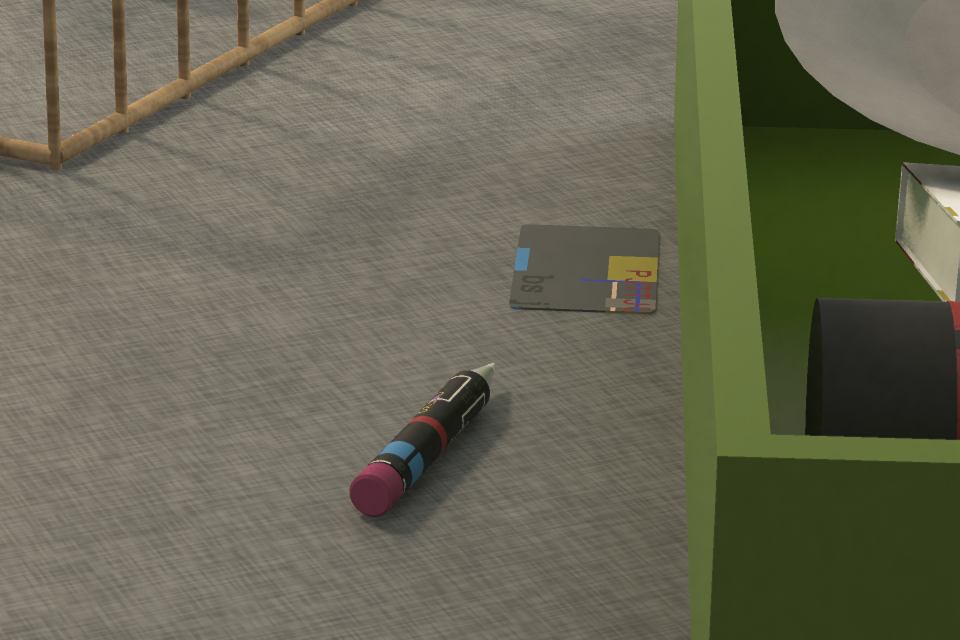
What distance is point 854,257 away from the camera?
123.8 centimetres

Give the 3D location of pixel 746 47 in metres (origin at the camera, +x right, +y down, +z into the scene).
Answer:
(0.112, -0.115, 1.364)

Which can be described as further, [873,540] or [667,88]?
[667,88]

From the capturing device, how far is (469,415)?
3.566ft

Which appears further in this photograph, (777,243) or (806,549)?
(777,243)

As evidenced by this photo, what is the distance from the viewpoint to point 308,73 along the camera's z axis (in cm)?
144.6

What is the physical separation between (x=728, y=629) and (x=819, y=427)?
17.7 centimetres

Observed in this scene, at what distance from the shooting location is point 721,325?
0.87m

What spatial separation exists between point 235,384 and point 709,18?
208 millimetres

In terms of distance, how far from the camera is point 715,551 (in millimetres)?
803

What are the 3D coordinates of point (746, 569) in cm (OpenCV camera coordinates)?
(6.6, 6.2, 80.4)

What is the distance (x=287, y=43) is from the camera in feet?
4.88

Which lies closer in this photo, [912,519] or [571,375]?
[912,519]

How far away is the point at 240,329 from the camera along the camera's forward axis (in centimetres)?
117.3

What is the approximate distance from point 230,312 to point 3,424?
123mm

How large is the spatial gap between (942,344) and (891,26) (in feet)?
0.74

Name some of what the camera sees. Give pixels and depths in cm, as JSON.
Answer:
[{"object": "card", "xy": [585, 269], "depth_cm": 122.9}]

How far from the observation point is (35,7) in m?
1.53
